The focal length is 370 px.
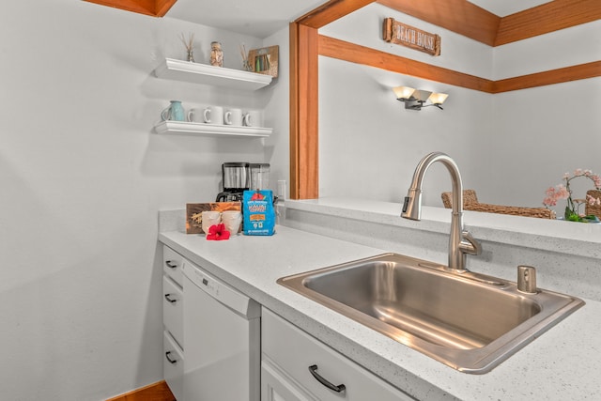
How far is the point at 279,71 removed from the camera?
2188 millimetres

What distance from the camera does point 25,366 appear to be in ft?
5.50

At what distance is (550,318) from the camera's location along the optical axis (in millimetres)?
851

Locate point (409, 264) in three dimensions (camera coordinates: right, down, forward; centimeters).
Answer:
(39, 23, 132)

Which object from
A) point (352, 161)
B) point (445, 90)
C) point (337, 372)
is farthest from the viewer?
point (445, 90)

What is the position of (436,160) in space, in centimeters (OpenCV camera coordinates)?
(39, -12, 108)

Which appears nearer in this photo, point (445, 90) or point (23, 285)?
point (23, 285)

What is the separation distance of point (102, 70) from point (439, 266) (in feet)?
5.79

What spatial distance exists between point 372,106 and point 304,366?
224 cm

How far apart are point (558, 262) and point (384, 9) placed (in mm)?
2414

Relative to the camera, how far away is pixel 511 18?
14.3 ft

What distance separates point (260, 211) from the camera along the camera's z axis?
73.2 inches

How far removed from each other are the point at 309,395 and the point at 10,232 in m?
1.54

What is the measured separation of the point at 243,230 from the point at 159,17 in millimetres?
1200

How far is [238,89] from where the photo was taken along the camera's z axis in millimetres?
2227

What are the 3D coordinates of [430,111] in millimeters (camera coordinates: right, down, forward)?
(1189, -815, 3391)

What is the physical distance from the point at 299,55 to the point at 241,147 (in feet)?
2.06

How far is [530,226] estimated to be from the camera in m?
1.22

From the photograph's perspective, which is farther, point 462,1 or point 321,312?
point 462,1

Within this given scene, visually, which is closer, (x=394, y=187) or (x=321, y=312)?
(x=321, y=312)

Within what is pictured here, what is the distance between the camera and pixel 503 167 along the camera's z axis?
4555 millimetres

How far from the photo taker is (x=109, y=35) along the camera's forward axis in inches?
71.9

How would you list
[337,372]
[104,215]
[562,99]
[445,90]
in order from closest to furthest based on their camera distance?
[337,372], [104,215], [445,90], [562,99]
